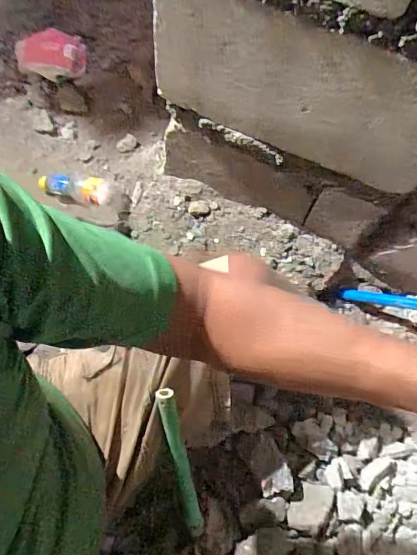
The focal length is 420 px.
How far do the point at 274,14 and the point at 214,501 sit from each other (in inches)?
26.29

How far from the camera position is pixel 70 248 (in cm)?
27.4

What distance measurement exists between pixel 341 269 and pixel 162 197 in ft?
1.190

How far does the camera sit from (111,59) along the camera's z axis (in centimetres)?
98.7

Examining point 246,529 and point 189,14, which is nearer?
point 189,14

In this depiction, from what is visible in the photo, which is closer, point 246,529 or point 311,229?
point 246,529

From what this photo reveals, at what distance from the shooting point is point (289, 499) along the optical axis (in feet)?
2.184

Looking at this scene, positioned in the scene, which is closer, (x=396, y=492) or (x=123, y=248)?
(x=123, y=248)

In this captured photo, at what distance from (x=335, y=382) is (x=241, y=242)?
47.0cm

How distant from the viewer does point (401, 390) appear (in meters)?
0.294

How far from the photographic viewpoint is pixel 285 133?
22.78 inches

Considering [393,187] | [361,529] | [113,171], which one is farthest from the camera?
[113,171]

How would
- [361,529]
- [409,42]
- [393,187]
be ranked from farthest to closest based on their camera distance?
[361,529] > [393,187] > [409,42]

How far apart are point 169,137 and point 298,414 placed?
1.707ft

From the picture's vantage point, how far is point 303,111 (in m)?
0.534

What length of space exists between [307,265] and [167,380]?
35.8 centimetres

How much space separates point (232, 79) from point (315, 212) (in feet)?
0.853

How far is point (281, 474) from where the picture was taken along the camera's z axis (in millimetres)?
653

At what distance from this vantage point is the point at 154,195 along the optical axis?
0.811 metres

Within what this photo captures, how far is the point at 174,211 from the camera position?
2.597 ft

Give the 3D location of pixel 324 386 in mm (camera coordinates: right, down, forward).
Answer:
(91, 85, 325)

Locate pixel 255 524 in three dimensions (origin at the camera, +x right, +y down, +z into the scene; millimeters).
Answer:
(71, 377, 636)

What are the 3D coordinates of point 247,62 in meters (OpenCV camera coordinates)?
(0.049, -0.271, 0.526)
